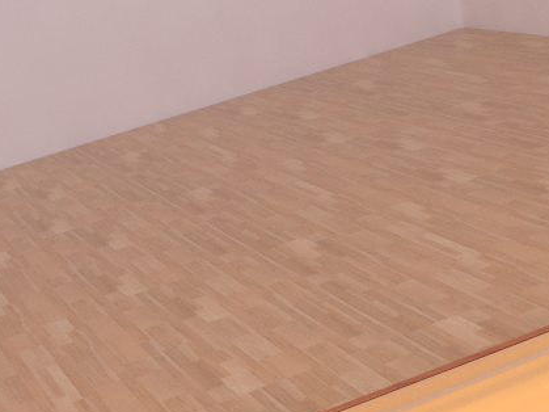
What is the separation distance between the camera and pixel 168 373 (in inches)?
110

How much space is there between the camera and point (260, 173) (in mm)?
4283

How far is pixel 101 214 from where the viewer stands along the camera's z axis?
165 inches

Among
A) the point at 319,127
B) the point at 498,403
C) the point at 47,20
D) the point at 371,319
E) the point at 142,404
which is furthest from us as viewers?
the point at 47,20

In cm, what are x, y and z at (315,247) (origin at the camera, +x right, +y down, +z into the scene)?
(12, 12, 344)

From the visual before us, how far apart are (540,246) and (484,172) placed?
695 millimetres

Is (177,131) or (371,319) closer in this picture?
(371,319)

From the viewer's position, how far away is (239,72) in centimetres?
558

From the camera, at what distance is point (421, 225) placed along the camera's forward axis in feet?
11.3

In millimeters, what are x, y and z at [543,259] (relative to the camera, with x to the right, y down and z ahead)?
(672, 136, 3057)

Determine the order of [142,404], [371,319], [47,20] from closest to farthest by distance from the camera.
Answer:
[142,404] → [371,319] → [47,20]

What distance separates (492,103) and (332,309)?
1839 millimetres

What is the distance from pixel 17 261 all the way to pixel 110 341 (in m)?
0.92

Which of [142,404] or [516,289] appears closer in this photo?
[142,404]

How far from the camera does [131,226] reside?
3.98 metres

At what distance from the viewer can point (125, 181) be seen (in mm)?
4551

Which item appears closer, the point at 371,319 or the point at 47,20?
the point at 371,319

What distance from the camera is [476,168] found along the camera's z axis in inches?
152

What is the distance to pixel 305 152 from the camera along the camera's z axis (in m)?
4.43

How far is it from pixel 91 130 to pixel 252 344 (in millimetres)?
2655

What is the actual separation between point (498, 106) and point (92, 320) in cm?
198

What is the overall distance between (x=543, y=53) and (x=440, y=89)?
1.81 ft

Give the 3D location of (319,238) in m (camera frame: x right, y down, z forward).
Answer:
(0.13, 0.10, 3.51)
